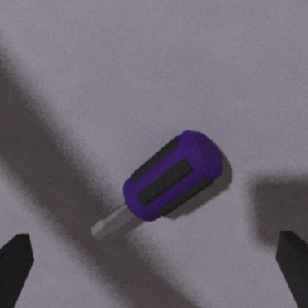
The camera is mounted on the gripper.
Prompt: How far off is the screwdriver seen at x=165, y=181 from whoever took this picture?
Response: 11.3 centimetres, roughly.

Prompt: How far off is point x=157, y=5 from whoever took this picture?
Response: 10.2 centimetres, roughly.

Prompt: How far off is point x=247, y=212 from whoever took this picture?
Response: 14.4 centimetres, roughly.

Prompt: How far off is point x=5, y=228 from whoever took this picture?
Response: 18.3 centimetres, roughly.

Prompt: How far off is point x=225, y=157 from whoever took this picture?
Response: 13.0 centimetres, roughly.

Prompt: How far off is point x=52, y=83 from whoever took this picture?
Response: 12.4 centimetres, roughly.

